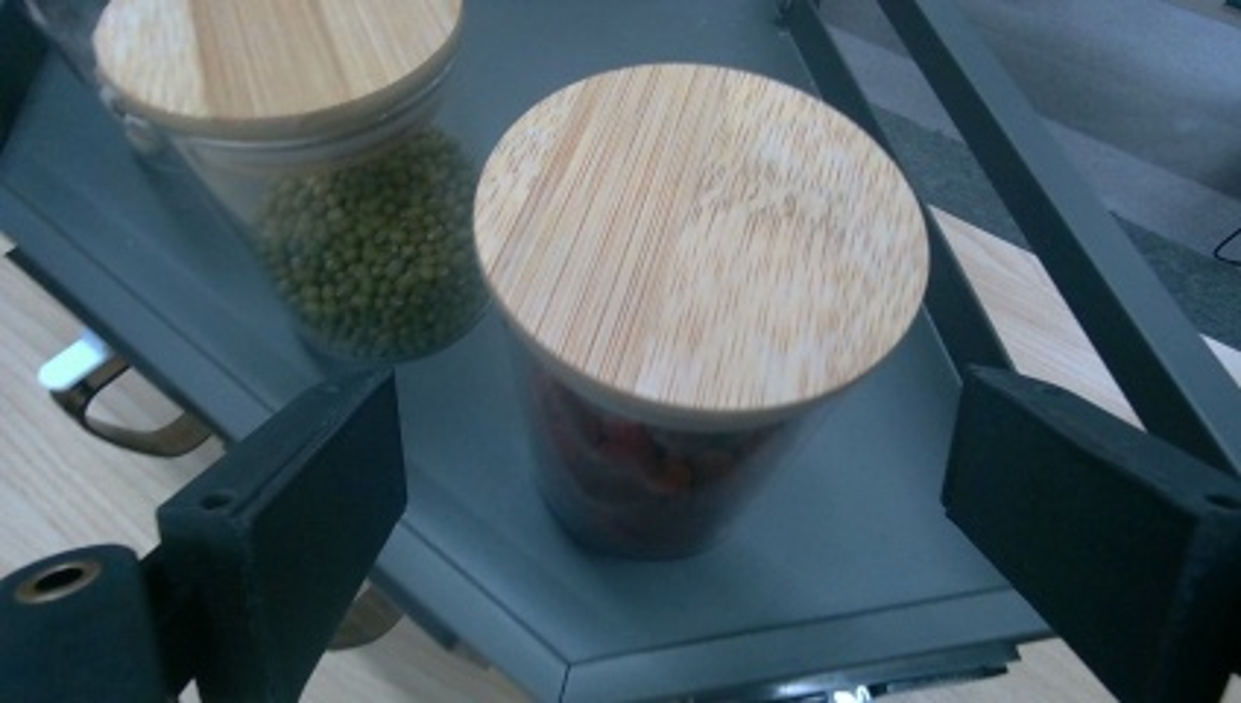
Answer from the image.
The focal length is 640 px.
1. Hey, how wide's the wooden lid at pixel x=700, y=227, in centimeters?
6.5 cm
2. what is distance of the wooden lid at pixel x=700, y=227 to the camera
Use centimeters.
9.3 cm
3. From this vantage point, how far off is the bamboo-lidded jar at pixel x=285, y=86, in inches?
4.3 in
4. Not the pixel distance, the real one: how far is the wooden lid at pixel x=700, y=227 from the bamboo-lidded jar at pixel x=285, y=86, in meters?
0.076 m
